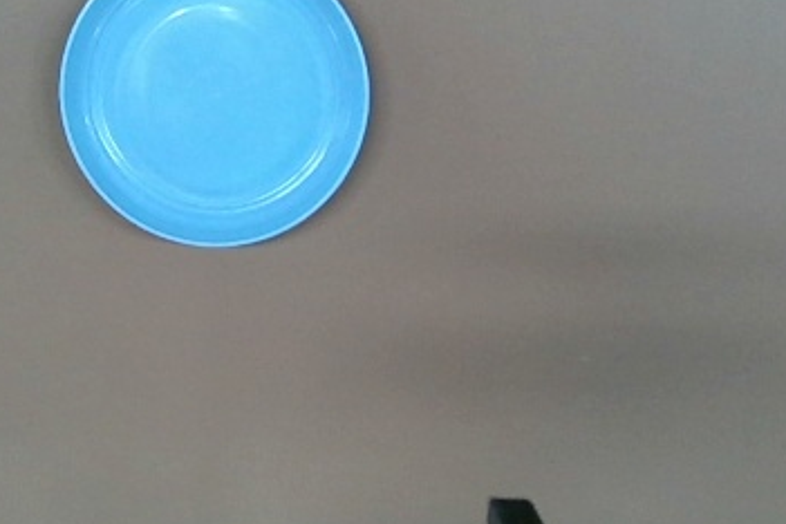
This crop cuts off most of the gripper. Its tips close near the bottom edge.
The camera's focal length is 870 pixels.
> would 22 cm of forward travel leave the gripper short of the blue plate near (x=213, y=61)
yes
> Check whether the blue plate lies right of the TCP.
no
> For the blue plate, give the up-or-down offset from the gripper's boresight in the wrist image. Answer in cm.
10.2 cm up
